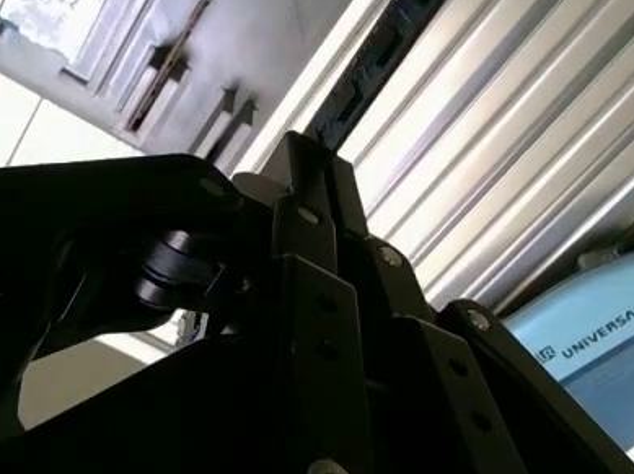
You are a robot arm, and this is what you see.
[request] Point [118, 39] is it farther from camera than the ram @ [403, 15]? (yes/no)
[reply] yes
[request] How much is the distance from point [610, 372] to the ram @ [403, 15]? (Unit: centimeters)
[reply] approx. 27.5 centimeters
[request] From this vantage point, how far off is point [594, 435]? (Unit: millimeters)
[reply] approx. 97 millimeters
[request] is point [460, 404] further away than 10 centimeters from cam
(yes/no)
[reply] no
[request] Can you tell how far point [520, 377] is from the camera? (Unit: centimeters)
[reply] approx. 10.5 centimeters
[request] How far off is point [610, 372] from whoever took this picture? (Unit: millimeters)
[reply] approx. 351 millimeters
